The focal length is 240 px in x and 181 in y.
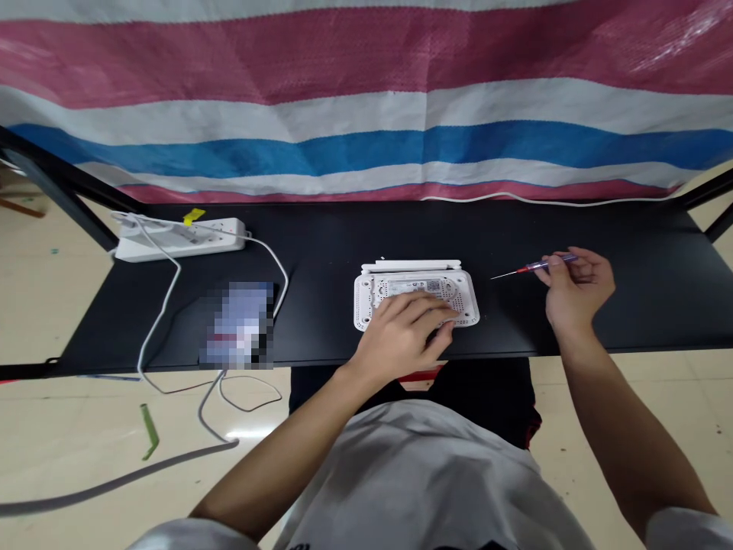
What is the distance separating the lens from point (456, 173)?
15.96 inches

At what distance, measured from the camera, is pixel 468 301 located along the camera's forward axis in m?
0.339

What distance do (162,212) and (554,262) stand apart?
28.65 inches

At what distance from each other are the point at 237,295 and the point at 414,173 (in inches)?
16.03

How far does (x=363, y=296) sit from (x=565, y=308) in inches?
11.16

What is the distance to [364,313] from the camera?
14.02 inches

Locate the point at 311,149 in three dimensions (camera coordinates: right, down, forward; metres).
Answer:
(-0.072, -0.232, 0.363)

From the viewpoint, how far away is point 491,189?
45.0 cm

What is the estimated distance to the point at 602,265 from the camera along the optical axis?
0.895 feet

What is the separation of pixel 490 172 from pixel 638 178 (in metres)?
0.269

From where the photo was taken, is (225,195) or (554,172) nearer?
(554,172)

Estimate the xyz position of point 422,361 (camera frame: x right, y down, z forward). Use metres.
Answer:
(0.064, 0.128, 0.265)

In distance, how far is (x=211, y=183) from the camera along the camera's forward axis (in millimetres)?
476

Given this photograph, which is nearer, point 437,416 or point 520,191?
point 437,416

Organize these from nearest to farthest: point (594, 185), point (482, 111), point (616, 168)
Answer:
point (482, 111)
point (616, 168)
point (594, 185)

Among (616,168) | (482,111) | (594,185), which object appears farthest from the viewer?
(594,185)

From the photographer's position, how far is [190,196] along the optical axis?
563mm

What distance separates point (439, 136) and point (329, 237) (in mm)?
282

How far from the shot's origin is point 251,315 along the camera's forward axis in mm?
449

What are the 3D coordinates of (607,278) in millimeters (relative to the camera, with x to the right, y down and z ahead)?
(319, 6, 270)

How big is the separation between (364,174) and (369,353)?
0.371m

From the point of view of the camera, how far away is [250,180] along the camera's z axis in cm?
44.8

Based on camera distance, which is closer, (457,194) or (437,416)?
(437,416)
